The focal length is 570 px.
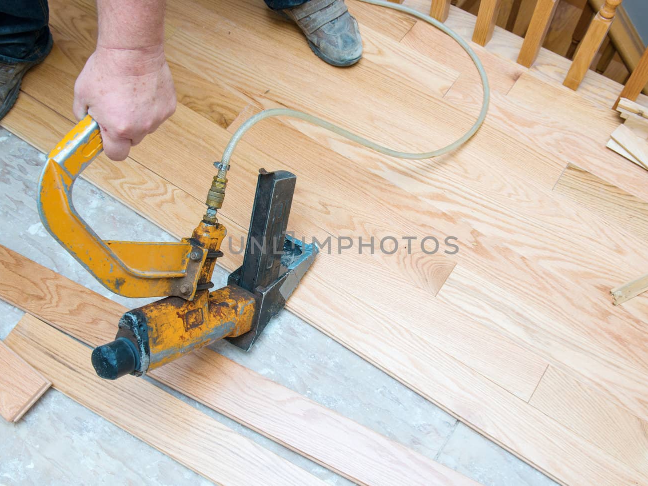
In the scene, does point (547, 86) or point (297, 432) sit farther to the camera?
point (547, 86)

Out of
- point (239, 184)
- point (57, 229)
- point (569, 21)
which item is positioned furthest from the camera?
point (569, 21)

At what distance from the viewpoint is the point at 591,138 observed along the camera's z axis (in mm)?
1678

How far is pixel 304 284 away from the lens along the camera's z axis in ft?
4.77

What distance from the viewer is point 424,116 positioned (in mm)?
1693

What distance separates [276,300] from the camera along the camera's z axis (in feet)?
4.47

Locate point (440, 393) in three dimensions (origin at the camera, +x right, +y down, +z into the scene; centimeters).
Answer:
(27, 35, 134)

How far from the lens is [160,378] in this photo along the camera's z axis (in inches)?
52.2

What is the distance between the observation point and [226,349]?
138 centimetres

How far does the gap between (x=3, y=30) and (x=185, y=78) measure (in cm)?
48

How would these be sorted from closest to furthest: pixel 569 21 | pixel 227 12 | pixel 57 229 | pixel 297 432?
pixel 57 229 < pixel 297 432 < pixel 227 12 < pixel 569 21

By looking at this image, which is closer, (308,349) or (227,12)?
(308,349)

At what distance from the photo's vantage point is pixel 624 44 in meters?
2.24

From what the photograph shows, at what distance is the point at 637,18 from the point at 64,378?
280 cm

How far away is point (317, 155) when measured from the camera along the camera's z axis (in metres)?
1.62

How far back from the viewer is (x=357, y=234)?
1.52 meters

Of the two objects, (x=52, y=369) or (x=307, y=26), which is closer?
(x=52, y=369)

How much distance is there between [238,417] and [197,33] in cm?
120

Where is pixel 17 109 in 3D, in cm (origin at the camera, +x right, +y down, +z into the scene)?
(-88, -38, 168)

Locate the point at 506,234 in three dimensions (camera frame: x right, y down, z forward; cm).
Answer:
(49, -2, 153)

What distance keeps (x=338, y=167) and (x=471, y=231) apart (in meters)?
0.41

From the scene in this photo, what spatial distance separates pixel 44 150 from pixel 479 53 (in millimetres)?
1329

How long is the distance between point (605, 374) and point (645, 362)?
111 millimetres
